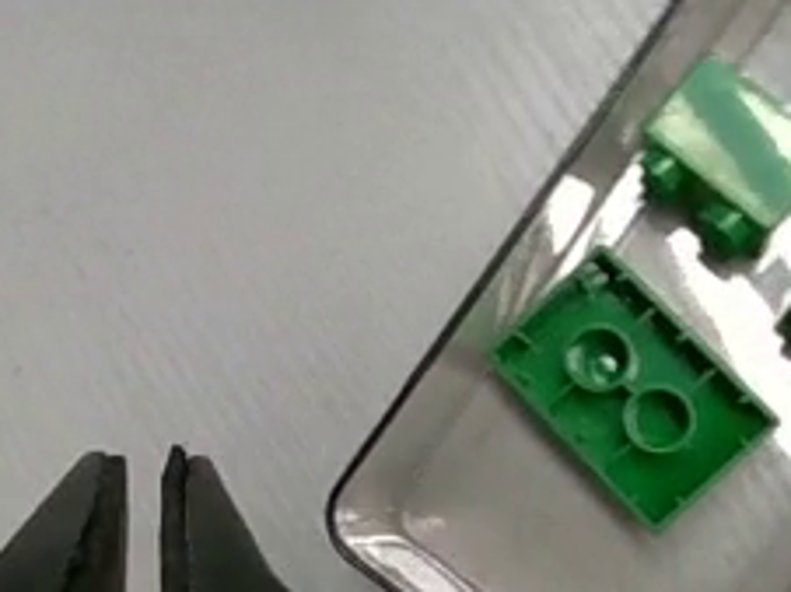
longest side of the green lego at (x=603, y=366) (inches)	1.9
the green lego at (x=603, y=366) span across (inches)	1.2
the green lego at (x=603, y=366) distance from lens (inches)	10.6
